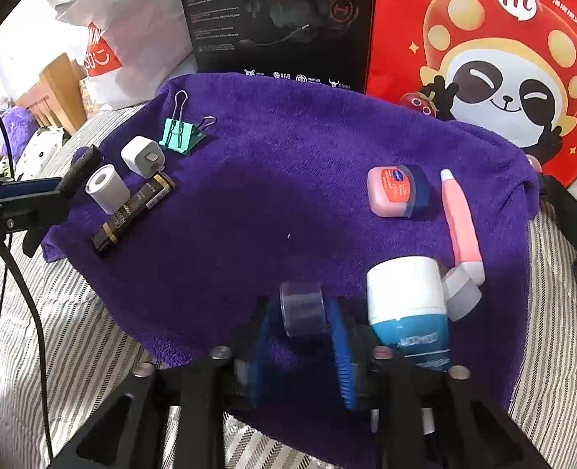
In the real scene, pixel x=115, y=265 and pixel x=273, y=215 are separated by 118 mm, point to point.
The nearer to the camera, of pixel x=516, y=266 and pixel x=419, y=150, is pixel x=516, y=266.
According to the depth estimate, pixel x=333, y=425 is 92 mm from the camera.
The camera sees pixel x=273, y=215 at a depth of 159 mm.
